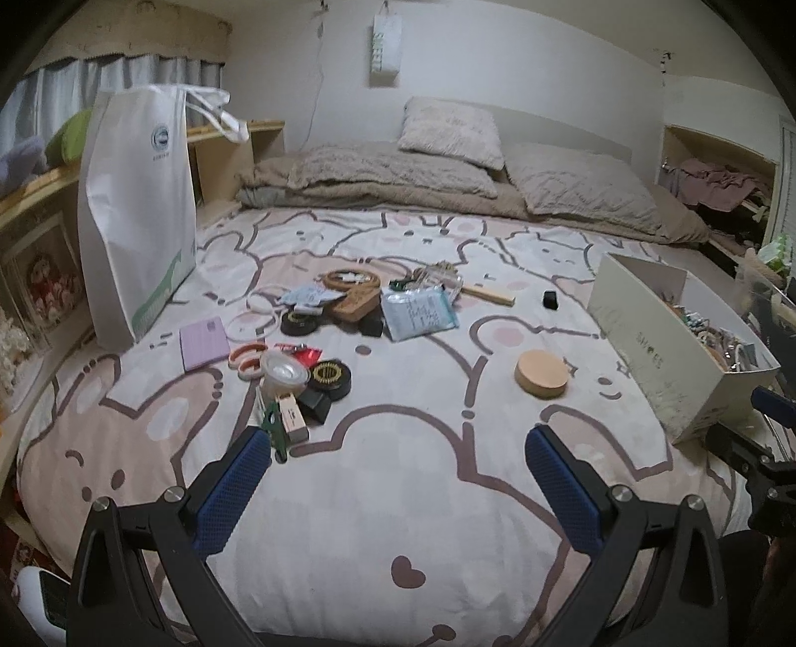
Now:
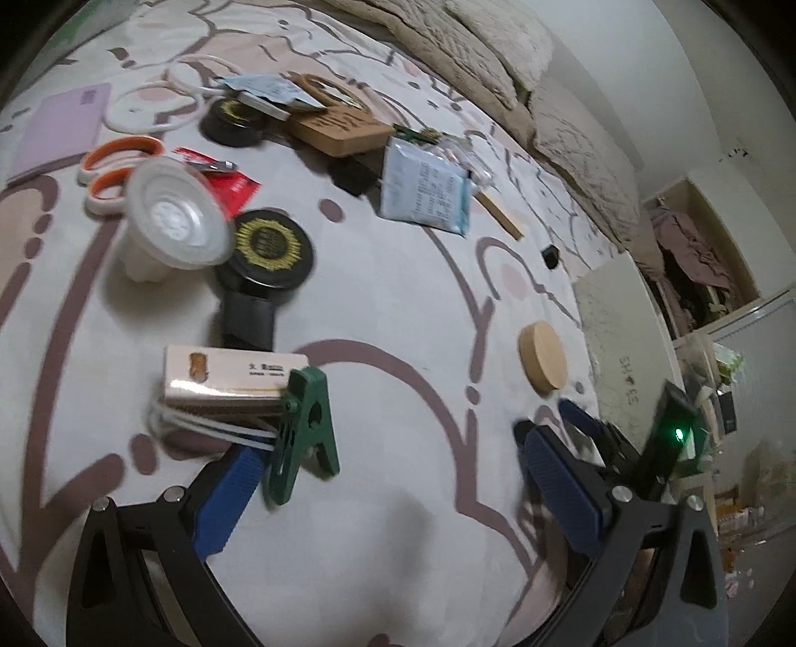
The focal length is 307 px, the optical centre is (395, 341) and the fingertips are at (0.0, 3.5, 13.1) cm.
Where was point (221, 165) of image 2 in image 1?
[298, 347]
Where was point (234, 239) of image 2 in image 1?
[310, 374]
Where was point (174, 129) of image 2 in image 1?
[268, 335]
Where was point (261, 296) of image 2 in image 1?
[327, 394]
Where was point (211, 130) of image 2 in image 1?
[288, 330]
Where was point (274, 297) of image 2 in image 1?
[332, 395]
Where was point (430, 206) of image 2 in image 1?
[422, 322]
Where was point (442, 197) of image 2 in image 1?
[429, 312]
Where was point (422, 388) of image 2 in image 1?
[426, 418]
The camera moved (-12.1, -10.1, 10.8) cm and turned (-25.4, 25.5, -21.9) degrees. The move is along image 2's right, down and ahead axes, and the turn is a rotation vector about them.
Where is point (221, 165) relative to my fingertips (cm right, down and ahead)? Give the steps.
Same point in image 1: (298, 347)
Lens distortion: too large to triangulate
Depth by eye ≈ 13.5 cm
Right of the camera ≈ -10.1 cm
Down from the camera ≈ -10.2 cm
Offset = (right, down, depth) − fingertips = (-10.1, -10.2, 13.5) − (0.0, 3.5, 13.1) = (-10.1, -13.7, 0.4) cm
Is that point where the fingertips would close? no
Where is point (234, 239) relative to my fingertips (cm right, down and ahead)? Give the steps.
Same point in image 1: (310, 374)
Lens distortion: too large to triangulate
Depth by eye ≈ 11.6 cm
Right of the camera ≈ -7.1 cm
Down from the camera ≈ -4.5 cm
Offset = (right, down, depth) − fingertips = (-7.1, -4.5, 11.6) − (0.0, 3.5, 13.1) = (-7.1, -8.0, -1.5) cm
Is that point where the fingertips would close? no
